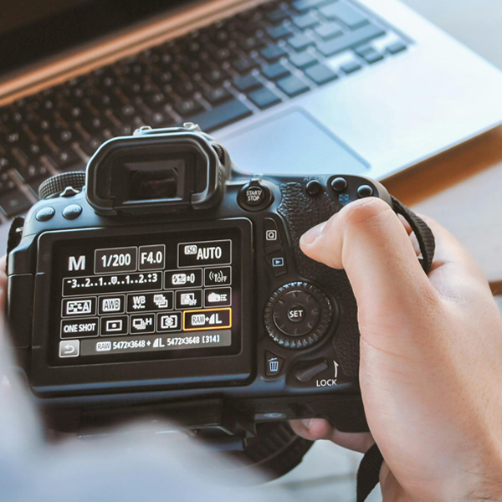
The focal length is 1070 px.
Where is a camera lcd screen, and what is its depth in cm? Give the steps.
Location: (146, 297)
Opposite edges: (51, 310), (239, 284)
Size in the image = sqrt((239 - 51)^2 + (310 - 284)^2) = 190 px
True size: about 6.9 cm
Depth = focal length * true size / size in the image = 1070 * 6.9 / 190 = 38.9 cm
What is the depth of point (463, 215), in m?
0.456
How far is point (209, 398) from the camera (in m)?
0.386
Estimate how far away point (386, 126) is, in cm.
48.5
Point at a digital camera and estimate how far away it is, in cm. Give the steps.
Location: (186, 296)
Opposite edges: (11, 256), (355, 332)
Size in the image = sqrt((355 - 11)^2 + (332 - 256)^2) = 352 px
True size: about 12.8 cm
Depth = focal length * true size / size in the image = 1070 * 12.8 / 352 = 38.9 cm
